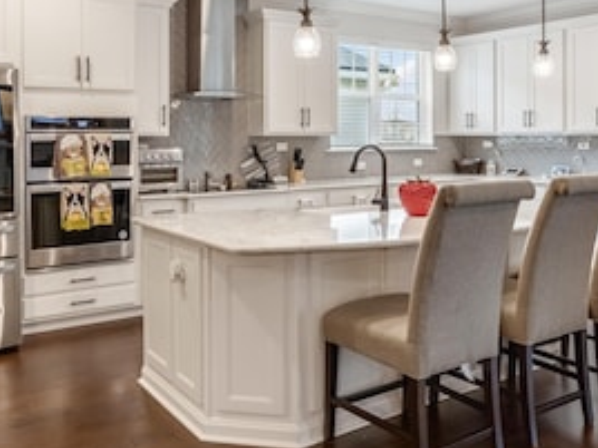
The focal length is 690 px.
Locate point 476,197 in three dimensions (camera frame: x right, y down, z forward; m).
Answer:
(0.64, -0.10, 2.49)

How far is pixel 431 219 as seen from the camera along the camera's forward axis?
2.48 meters

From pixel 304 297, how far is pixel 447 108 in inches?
203

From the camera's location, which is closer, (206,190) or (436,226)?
(436,226)

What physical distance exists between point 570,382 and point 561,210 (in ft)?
4.59

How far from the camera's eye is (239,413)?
121 inches

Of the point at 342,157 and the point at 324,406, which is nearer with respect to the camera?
the point at 324,406

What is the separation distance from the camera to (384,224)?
134 inches

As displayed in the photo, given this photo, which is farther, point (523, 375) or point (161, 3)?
point (161, 3)

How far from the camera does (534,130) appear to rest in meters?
6.74

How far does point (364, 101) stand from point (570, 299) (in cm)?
420

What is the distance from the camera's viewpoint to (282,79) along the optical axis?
5916 millimetres

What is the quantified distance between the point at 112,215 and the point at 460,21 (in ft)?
15.6

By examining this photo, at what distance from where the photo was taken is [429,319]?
258 cm

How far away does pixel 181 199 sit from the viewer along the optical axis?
5.19 meters

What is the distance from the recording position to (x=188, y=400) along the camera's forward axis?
3291mm

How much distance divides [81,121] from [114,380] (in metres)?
1.77

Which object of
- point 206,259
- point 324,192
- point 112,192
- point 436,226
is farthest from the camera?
point 324,192

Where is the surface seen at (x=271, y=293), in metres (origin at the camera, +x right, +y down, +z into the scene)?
(-0.12, 0.28, 2.95)

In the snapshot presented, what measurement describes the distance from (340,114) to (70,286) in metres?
3.22

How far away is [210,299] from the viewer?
3011mm

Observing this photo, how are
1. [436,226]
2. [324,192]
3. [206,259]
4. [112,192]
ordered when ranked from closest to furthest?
1. [436,226]
2. [206,259]
3. [112,192]
4. [324,192]

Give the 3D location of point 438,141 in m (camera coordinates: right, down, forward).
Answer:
(1.56, -0.94, 7.62)
